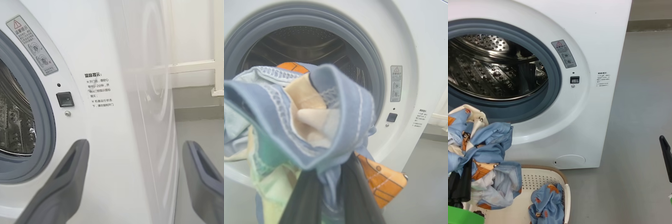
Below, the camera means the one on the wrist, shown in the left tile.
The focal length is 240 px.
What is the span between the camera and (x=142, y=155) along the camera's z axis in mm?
335

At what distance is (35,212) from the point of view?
6.9cm

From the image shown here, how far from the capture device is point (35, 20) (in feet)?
0.926

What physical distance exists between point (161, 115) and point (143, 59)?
0.559 ft

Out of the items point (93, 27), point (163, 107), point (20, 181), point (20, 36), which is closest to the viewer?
point (93, 27)

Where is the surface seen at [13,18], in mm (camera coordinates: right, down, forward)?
(-122, -116, 297)

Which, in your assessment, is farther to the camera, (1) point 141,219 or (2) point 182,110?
(2) point 182,110

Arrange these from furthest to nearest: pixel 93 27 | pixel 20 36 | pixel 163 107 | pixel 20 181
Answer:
pixel 163 107 > pixel 20 181 > pixel 20 36 > pixel 93 27

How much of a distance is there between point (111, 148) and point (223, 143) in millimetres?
694

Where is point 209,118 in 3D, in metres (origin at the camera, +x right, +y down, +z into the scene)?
(0.426, 0.029, 1.009)

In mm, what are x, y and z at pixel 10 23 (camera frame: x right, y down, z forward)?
(-126, -111, 302)

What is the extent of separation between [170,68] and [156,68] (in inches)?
24.13

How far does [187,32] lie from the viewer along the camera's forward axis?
988mm

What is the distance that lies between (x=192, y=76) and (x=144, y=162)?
85.9 cm

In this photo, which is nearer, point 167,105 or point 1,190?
point 1,190

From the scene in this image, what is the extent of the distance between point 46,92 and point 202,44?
2.789ft

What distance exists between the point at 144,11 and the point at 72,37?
165mm

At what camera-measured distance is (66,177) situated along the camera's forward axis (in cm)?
8.0

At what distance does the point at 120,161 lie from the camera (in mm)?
335

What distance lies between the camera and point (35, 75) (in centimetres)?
33.2

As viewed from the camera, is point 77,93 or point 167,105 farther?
point 167,105

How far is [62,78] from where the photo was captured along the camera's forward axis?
12.55 inches

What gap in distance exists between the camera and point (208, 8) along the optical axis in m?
0.919
